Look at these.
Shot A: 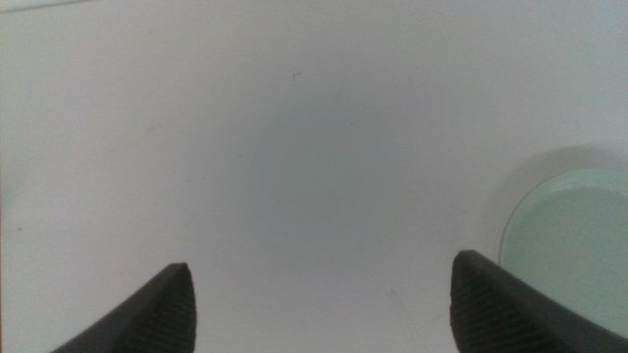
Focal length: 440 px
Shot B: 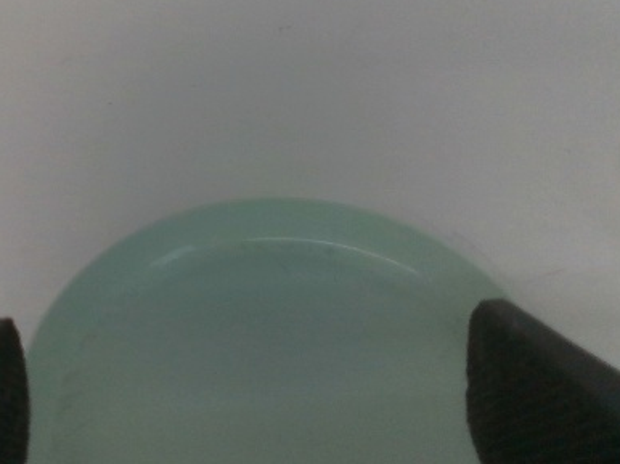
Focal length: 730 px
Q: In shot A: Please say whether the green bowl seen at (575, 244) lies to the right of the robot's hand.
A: Yes.
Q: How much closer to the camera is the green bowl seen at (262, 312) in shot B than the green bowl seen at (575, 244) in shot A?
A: 100 mm.
